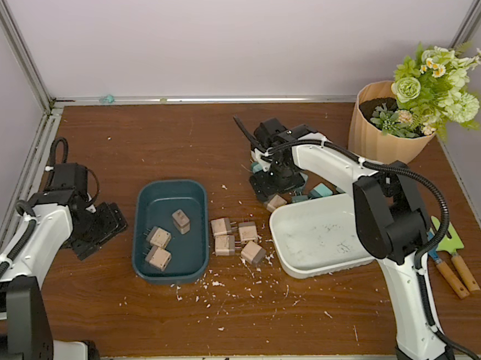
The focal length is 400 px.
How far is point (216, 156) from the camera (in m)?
1.093
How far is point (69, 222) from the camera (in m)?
0.620
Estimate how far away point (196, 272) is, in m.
0.824
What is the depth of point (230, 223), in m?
0.942
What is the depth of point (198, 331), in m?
0.820
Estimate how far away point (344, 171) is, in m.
0.644
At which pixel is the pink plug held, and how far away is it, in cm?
(158, 236), 91.6 cm
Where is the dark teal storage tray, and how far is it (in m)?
(157, 201), 0.995 m
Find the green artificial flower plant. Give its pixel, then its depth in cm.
(429, 89), 87.1 cm
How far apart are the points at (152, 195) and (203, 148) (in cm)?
21.9
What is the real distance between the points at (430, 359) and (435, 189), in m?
0.314
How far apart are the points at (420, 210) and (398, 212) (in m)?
0.033
